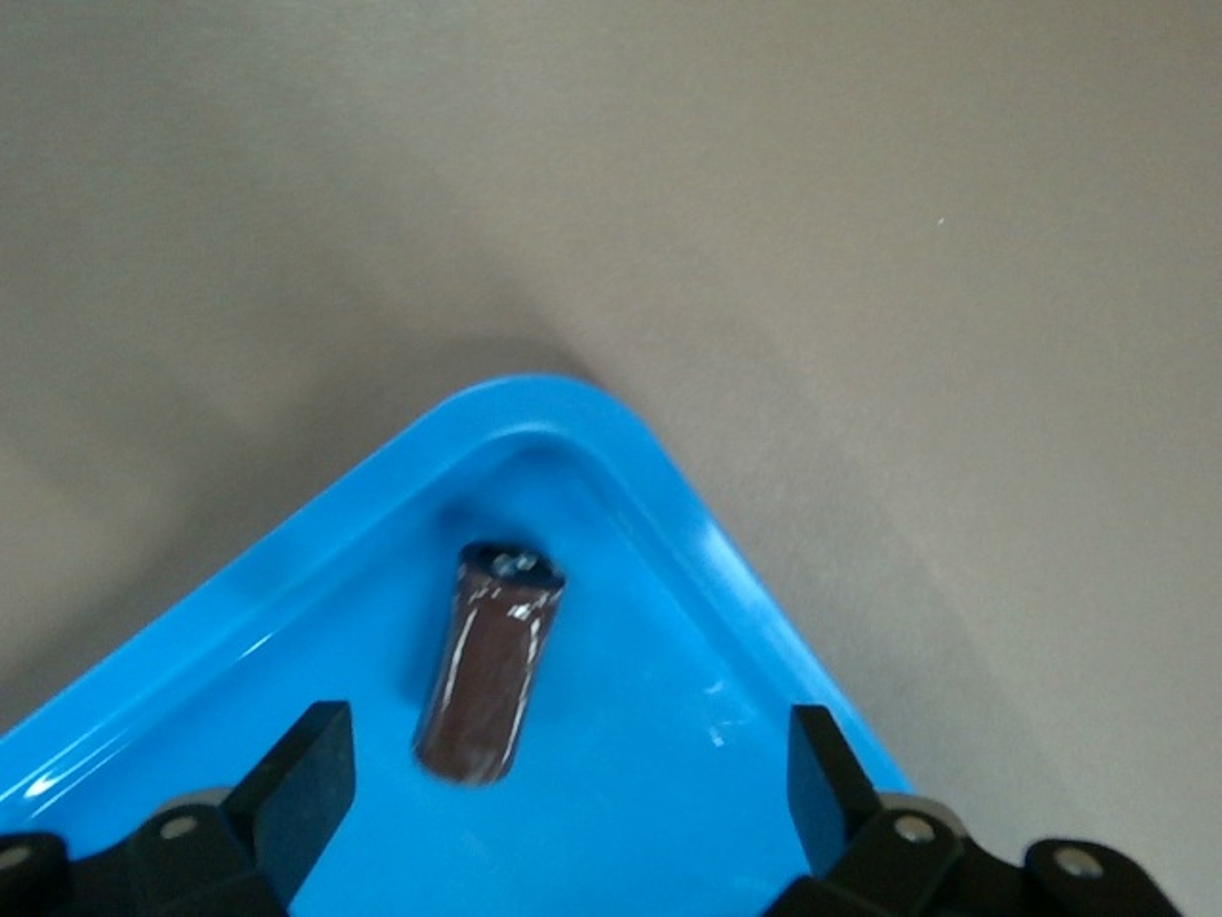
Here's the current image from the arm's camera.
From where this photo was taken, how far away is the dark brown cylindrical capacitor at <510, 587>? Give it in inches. 7 in
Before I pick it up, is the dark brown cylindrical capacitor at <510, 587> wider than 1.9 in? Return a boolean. false
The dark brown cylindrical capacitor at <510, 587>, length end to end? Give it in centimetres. 6 cm
